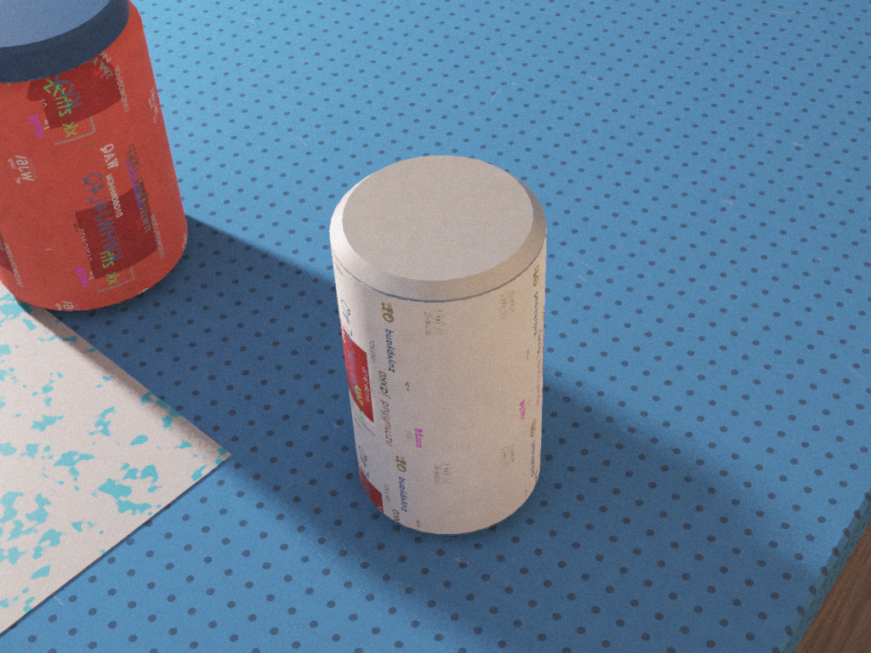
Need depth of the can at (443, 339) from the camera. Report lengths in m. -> ~0.406 metres.
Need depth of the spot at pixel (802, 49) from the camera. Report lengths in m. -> ~0.679 metres.
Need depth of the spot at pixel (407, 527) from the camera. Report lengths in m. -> ~0.478 metres.
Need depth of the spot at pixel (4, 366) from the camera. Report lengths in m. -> ~0.546 metres.
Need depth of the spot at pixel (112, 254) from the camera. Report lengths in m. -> ~0.543 metres.
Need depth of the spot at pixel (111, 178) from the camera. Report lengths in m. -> ~0.521 metres.
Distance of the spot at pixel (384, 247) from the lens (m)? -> ~0.405 metres.
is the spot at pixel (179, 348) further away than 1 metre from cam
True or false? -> False.
